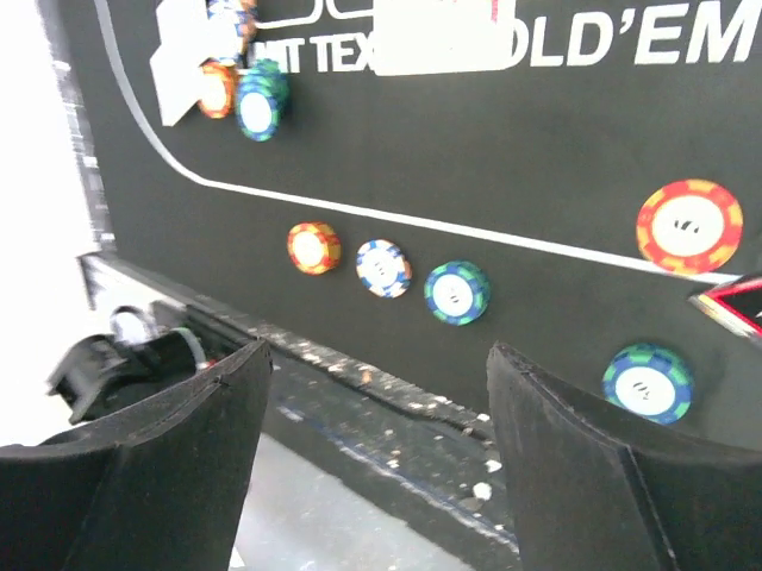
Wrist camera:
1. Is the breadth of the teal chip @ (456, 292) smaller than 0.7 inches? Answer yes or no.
No.
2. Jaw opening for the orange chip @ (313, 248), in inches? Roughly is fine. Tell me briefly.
The estimated width of the orange chip @ (313, 248) is 2 inches.
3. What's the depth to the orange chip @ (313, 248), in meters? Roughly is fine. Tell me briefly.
The depth of the orange chip @ (313, 248) is 0.36 meters.
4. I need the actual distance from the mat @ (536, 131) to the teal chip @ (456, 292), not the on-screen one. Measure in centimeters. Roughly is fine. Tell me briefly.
From the mat @ (536, 131) to the teal chip @ (456, 292) it is 10 centimeters.
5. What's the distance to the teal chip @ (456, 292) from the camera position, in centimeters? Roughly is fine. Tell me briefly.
The depth of the teal chip @ (456, 292) is 30 centimeters.
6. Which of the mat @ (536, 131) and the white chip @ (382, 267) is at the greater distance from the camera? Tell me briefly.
For the mat @ (536, 131) versus the white chip @ (382, 267), the deeper object is the white chip.
